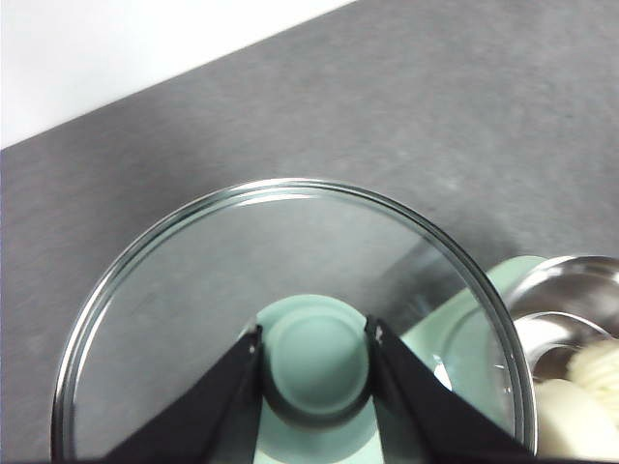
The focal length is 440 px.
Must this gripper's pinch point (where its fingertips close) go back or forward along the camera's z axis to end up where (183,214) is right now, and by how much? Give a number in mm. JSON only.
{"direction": "forward", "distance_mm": 42}

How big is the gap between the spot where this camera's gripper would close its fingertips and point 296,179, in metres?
0.074

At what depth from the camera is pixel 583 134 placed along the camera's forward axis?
51.0 cm

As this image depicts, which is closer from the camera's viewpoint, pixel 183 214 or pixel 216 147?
pixel 183 214

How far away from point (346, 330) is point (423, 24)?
55.6 cm

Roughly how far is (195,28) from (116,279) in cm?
38.7

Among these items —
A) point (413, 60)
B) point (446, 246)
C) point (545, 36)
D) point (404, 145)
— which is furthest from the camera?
point (545, 36)

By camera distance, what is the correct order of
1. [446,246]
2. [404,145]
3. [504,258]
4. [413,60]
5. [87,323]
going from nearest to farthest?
[87,323], [446,246], [504,258], [404,145], [413,60]

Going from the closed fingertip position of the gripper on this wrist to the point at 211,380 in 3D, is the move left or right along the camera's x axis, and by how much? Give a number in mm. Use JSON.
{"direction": "left", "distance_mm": 23}

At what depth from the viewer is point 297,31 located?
0.543 m

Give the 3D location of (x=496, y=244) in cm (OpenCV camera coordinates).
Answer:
(17.9, 1.2, 44.0)

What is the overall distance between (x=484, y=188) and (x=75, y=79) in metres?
0.421

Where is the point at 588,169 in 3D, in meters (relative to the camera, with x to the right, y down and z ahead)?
(0.300, -0.070, 0.489)

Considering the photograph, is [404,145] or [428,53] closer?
[404,145]

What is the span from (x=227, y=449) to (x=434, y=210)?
39.4 cm

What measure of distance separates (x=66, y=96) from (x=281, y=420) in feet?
1.445

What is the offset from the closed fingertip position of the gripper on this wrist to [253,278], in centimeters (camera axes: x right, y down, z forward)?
(-5.9, 1.3, 27.9)

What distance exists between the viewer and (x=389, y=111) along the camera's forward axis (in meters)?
0.500

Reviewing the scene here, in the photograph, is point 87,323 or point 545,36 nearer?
point 87,323

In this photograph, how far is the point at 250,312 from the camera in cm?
39.6

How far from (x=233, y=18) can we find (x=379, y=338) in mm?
466

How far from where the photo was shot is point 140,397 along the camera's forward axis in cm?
35.4

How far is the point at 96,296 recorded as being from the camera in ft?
0.490

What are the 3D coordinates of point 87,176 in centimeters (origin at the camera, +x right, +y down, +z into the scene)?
(-22.3, -5.5, 43.0)

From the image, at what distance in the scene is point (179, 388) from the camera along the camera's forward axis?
36.3 cm

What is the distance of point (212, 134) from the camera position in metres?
0.465

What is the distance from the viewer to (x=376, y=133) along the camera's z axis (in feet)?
1.591
